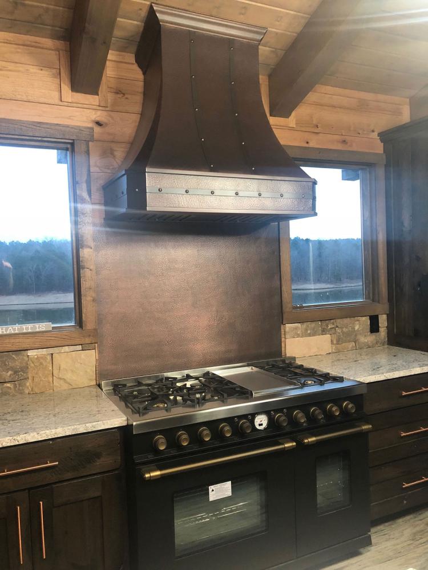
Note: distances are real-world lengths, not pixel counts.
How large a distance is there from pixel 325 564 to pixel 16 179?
8.03ft

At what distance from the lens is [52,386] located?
235 cm

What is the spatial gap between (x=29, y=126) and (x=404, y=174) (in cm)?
232

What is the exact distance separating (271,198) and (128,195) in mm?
656

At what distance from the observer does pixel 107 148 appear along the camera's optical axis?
97.3 inches

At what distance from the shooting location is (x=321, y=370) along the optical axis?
262 centimetres

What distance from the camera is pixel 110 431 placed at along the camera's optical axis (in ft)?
6.22

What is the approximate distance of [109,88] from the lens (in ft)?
8.09

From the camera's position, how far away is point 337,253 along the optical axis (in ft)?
10.6

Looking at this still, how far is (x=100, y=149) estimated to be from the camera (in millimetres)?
2457

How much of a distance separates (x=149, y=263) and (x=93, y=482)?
3.79 ft

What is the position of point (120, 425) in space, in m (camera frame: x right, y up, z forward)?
(-0.38, -0.56, 1.89)

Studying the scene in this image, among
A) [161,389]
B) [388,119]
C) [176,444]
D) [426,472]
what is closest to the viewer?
[176,444]

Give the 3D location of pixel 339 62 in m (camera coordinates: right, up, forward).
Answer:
(0.76, 1.35, 2.86)

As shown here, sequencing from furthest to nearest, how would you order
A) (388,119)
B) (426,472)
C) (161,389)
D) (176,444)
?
1. (388,119)
2. (426,472)
3. (161,389)
4. (176,444)

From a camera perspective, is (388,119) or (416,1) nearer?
(416,1)

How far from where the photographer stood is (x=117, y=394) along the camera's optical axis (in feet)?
7.54

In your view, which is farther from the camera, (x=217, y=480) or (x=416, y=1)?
(x=416, y=1)

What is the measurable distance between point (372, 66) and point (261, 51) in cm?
77

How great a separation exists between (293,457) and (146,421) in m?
0.76

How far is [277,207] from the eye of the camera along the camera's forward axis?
7.26ft

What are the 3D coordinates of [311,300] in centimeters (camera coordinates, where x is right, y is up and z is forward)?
(65, -10, 313)

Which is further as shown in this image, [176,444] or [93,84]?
[93,84]
